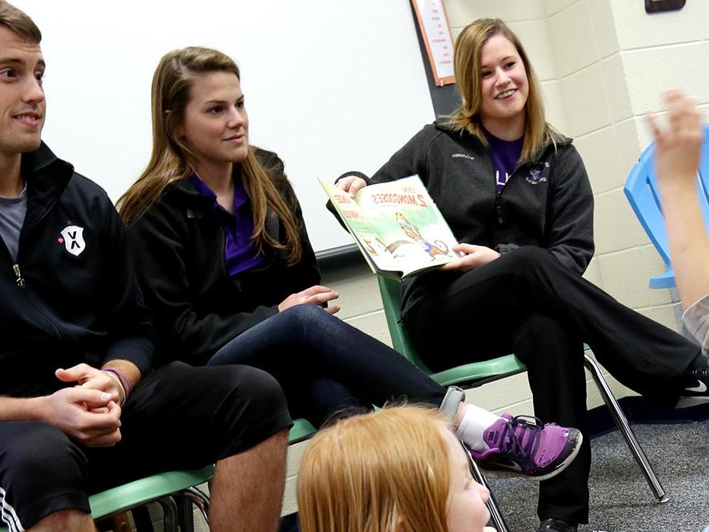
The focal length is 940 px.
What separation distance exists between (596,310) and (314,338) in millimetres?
613

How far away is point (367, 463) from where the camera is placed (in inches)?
46.1

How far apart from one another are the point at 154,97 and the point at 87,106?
1.82ft

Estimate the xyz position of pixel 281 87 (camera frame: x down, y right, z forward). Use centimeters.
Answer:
(-54, -22, 286)

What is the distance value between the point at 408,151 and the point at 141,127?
0.78 metres

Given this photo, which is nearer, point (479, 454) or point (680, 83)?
point (479, 454)

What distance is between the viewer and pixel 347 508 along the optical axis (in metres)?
1.18

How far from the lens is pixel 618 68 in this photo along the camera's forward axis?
3059 millimetres

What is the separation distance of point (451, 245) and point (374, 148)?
0.84 metres

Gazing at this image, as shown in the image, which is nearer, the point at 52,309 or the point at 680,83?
the point at 52,309

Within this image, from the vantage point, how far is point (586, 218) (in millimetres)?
2384

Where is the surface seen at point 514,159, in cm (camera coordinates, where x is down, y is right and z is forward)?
(-28, 43, 248)

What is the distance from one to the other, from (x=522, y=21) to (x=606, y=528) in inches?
75.6

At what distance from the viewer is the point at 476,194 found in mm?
2401

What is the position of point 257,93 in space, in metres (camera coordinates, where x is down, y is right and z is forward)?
(-0.52, -0.28, 2.84)

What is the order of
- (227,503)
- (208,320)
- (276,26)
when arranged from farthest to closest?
(276,26), (208,320), (227,503)

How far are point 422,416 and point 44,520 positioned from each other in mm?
609

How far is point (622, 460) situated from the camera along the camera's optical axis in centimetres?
271

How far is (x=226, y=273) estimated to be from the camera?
2107 millimetres

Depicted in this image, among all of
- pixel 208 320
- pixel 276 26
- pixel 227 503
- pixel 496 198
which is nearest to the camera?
pixel 227 503

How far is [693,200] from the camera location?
1066 millimetres

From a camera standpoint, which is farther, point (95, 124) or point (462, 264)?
point (95, 124)

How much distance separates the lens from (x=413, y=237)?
2174 millimetres
